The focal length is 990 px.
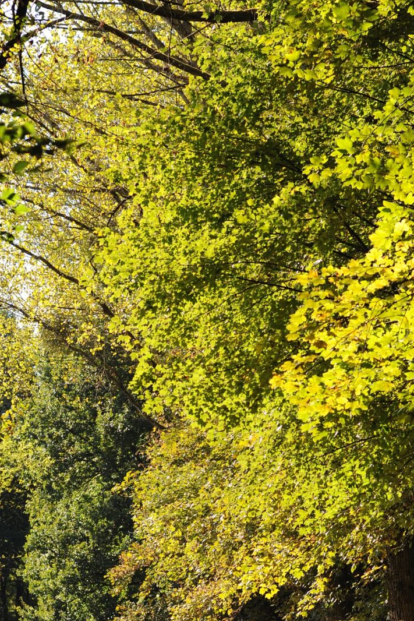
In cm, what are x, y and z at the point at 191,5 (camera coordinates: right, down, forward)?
(-23, -485, 1621)

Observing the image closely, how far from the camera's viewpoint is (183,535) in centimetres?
2205

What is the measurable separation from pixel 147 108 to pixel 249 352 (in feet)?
11.5

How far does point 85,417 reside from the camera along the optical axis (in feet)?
144

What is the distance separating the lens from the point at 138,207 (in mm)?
15739

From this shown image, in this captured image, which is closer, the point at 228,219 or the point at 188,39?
the point at 228,219

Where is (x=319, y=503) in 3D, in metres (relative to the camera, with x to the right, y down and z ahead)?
(1.43, 2.45, 12.35)

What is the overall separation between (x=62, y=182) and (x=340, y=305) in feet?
46.3

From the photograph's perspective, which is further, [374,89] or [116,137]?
[116,137]

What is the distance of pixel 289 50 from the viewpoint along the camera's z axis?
31.5 feet

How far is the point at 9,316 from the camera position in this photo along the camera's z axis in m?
27.5

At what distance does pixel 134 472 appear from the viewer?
84.4 ft

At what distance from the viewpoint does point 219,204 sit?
12.3 meters

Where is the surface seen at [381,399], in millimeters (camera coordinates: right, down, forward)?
(2041, 1050, 11459)

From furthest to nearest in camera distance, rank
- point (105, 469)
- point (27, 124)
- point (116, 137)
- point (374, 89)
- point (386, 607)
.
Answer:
1. point (105, 469)
2. point (386, 607)
3. point (116, 137)
4. point (374, 89)
5. point (27, 124)

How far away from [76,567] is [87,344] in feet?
44.1

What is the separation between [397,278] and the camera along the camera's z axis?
8.07 m

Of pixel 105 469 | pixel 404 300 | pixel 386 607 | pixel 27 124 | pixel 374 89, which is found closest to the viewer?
pixel 27 124

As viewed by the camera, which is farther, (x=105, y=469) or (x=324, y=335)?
(x=105, y=469)

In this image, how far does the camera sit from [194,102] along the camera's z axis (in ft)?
42.1

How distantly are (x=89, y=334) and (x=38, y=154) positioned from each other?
19255 millimetres

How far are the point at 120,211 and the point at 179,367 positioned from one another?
867cm

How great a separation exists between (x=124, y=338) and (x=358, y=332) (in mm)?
8303
